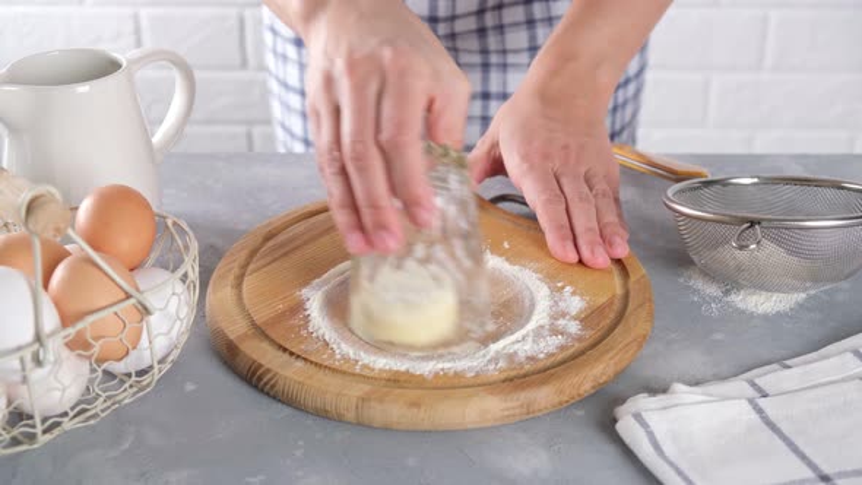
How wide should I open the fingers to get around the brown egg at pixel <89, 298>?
~1.6 in
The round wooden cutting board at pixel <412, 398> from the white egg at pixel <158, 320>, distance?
~5.4 in
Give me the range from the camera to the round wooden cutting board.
~29.4 in
